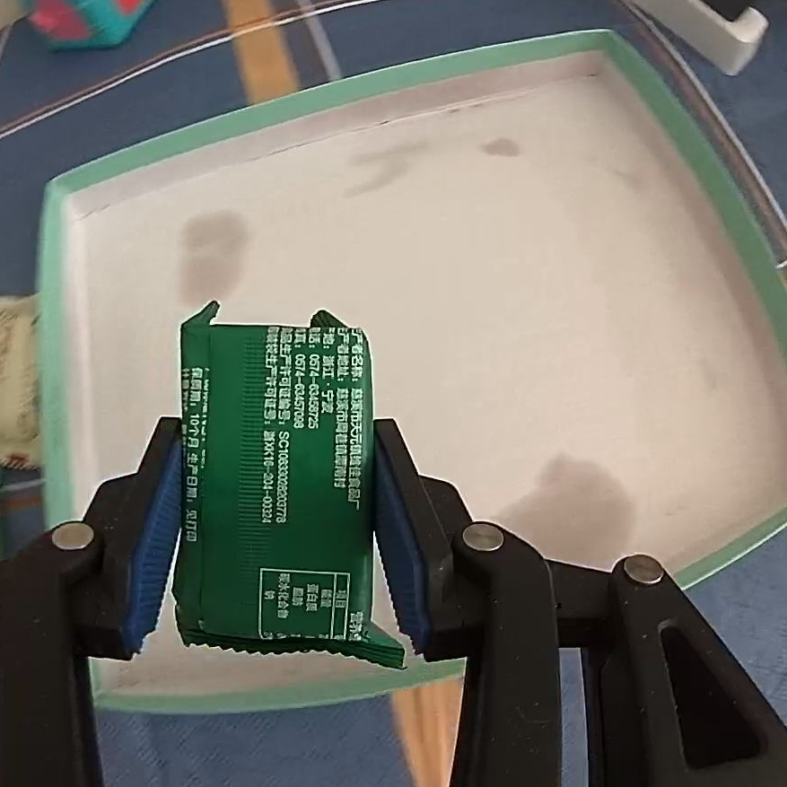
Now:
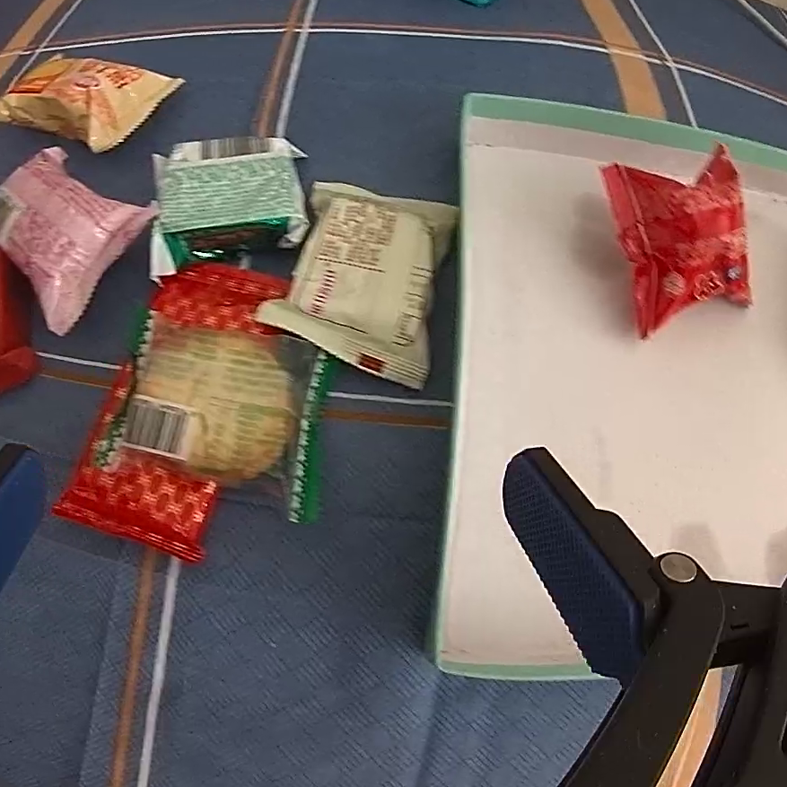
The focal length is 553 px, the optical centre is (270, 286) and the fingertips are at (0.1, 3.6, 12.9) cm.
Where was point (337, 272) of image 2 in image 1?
out of view
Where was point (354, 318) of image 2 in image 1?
out of view
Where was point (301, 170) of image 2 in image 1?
out of view
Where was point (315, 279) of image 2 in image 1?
out of view
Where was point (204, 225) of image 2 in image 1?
out of view
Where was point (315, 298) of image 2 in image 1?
out of view
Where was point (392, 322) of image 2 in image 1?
[15, 423]
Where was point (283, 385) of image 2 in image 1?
out of view
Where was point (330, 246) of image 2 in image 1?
out of view
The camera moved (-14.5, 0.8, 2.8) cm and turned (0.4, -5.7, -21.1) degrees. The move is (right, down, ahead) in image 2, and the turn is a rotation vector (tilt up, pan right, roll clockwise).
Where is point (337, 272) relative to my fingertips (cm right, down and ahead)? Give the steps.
Same point in image 1: out of view, so can't triangulate
Depth ≈ 20.8 cm
Right of the camera = (x − centre x) × depth / focal length = (337 − 270) × 20.8 / 553 = 2.5 cm
Down from the camera = (y − centre y) × depth / focal length = (272 − 286) × 20.8 / 553 = -0.5 cm
Offset = (right, down, depth) − fingertips = (2.5, -0.5, 20.8) − (0.1, 3.6, 12.9) = (2.4, -4.1, 7.9) cm
Is that point where the fingertips would close? no
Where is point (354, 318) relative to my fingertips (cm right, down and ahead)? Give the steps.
Same point in image 1: out of view, so can't triangulate
Depth ≈ 19.8 cm
Right of the camera = (x − centre x) × depth / focal length = (354 − 270) × 19.8 / 553 = 3.0 cm
Down from the camera = (y − centre y) × depth / focal length = (318 − 286) × 19.8 / 553 = 1.1 cm
Offset = (right, down, depth) − fingertips = (3.0, 1.1, 19.8) − (0.1, 3.6, 12.9) = (2.9, -2.5, 6.9) cm
Is that point where the fingertips would close? no
